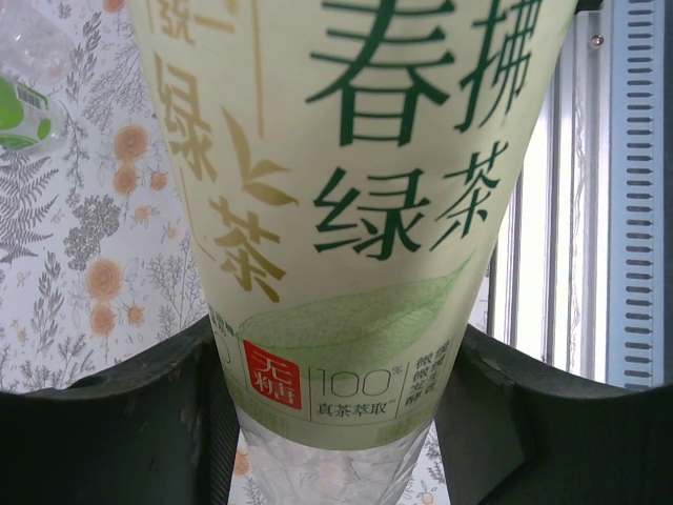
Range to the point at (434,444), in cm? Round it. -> 35 cm
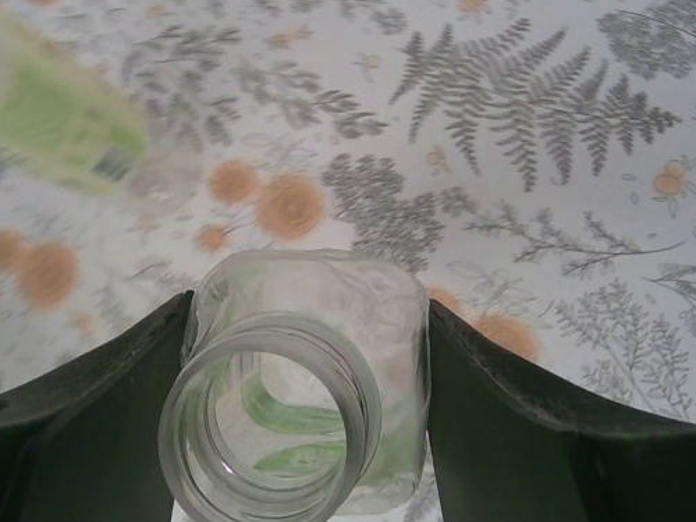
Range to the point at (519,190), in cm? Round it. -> 32 cm
